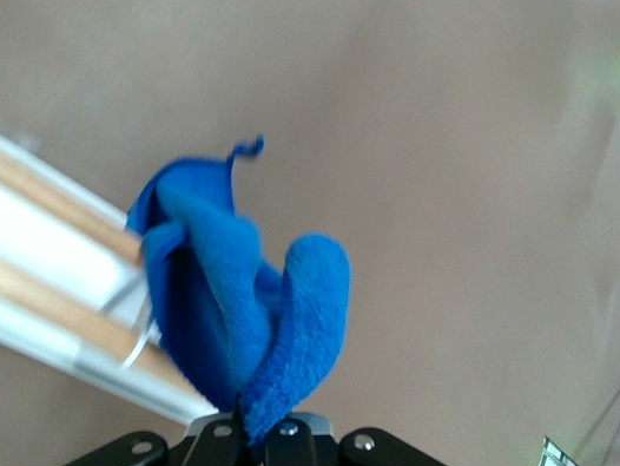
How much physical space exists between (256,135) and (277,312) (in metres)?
0.282

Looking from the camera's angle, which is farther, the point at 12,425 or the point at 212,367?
the point at 12,425

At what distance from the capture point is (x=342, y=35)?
0.456 metres

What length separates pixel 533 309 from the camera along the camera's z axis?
0.584 m

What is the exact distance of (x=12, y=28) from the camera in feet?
0.984

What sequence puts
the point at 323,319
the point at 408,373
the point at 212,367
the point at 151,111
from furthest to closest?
the point at 408,373 → the point at 151,111 → the point at 212,367 → the point at 323,319

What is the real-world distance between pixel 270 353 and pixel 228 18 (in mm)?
345

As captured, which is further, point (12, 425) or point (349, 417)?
point (349, 417)

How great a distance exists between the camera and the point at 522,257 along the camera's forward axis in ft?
1.907

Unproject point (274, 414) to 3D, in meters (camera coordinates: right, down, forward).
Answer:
(-0.010, 0.050, 0.126)

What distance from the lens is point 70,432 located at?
0.300 m

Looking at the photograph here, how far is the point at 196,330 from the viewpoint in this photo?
0.165m

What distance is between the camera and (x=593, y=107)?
0.712m

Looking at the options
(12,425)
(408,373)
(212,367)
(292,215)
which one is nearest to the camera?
(212,367)

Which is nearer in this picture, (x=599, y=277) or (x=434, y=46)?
(x=434, y=46)

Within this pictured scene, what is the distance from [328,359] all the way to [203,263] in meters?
0.056

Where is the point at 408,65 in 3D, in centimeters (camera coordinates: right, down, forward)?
(10.8, -18.5, 50.2)

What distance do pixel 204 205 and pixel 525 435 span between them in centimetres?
53.1

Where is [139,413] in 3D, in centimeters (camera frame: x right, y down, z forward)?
(-12.2, 12.9, 32.5)

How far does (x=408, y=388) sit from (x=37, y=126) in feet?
1.306

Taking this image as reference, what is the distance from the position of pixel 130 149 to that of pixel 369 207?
23.0 centimetres

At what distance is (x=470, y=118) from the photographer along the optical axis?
1.808 feet

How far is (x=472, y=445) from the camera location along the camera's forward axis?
504 mm
